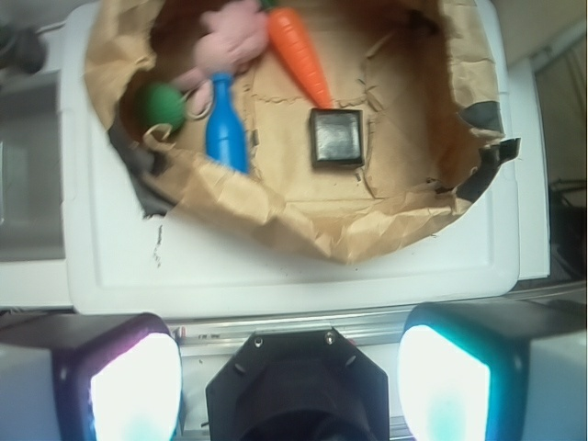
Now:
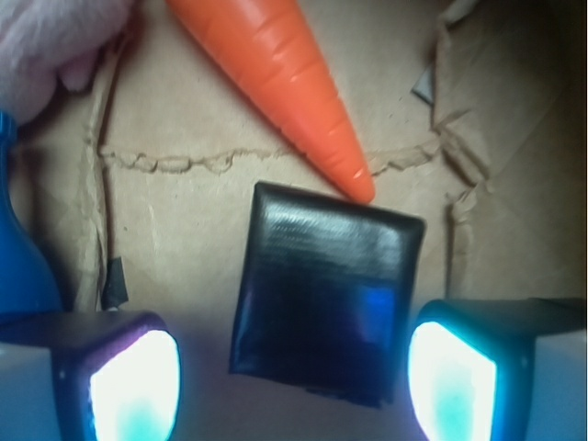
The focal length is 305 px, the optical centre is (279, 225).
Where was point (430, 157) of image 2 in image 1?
[363, 101]
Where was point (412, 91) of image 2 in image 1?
[358, 79]
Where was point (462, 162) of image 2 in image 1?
[373, 103]
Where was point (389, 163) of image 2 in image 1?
[349, 103]
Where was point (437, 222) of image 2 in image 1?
[364, 123]
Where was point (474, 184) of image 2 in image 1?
[377, 111]
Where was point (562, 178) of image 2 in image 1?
[411, 110]
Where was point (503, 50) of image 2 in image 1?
[392, 65]
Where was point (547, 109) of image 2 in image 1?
[407, 86]
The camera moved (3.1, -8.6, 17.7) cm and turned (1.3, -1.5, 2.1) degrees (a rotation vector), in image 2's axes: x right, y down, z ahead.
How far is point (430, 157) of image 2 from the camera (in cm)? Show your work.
In image 1: (363, 101)
Lens distortion: small
Corrected for the turn = (363, 101) rotated by (-1.3, 1.5, -2.1) degrees = (366, 105)
Shift in x = 366 - 430 = -64 px
Pixels from centre = 366 - 279 = 87 px
Depth = (focal length · move right - pixels from centre · move ahead) / shift = (305 · 3.1 - 87 · 17.7) / (-64) = (945.5 - 1539.9) / (-64) = -594.4 / (-64) = 9.3 cm
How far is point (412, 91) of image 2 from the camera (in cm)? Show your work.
In image 1: (358, 79)
Lens distortion: small
Corrected for the turn = (358, 79) rotated by (-1.3, 1.5, -2.1) degrees = (360, 84)
Shift in x = 360 - 412 = -52 px
Pixels from centre = 360 - 279 = 81 px
Depth = (focal length · move right - pixels from centre · move ahead) / shift = (305 · 3.1 - 81 · 17.7) / (-52) = (945.5 - 1433.7) / (-52) = -488.2 / (-52) = 9.4 cm
